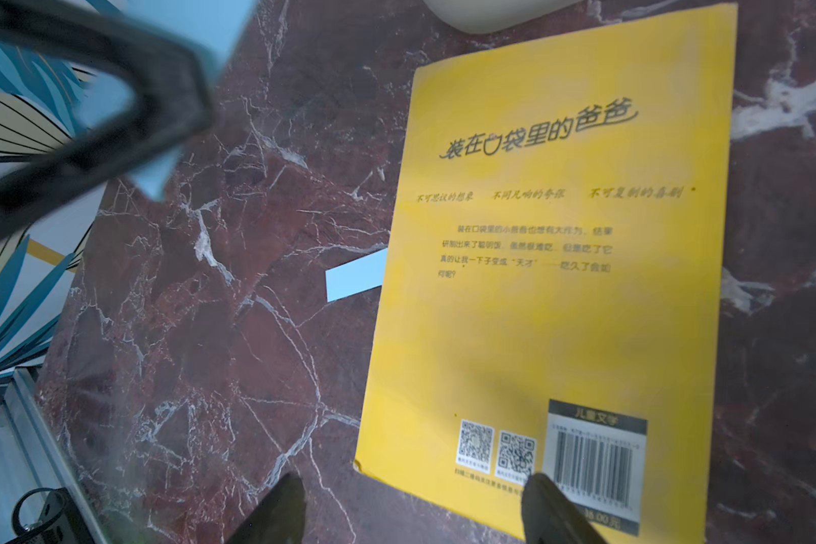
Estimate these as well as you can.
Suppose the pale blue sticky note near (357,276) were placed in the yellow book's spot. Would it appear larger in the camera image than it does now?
yes
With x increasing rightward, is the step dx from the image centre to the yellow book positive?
yes
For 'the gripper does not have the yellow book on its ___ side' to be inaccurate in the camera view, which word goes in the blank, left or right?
right
